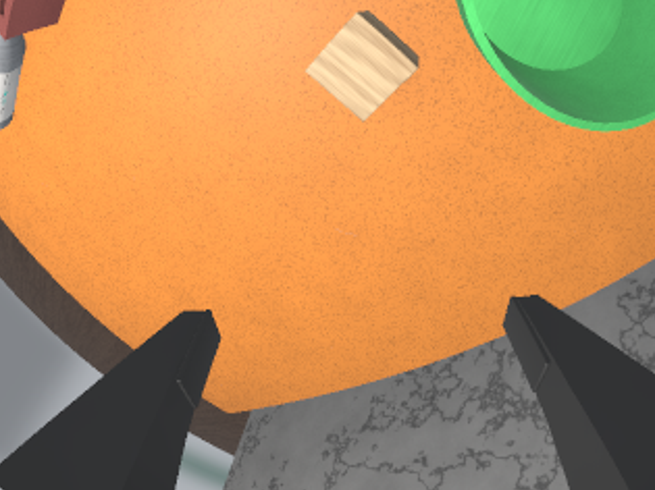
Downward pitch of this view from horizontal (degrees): 48°
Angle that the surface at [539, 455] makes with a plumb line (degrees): 0°
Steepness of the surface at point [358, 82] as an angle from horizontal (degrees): 0°
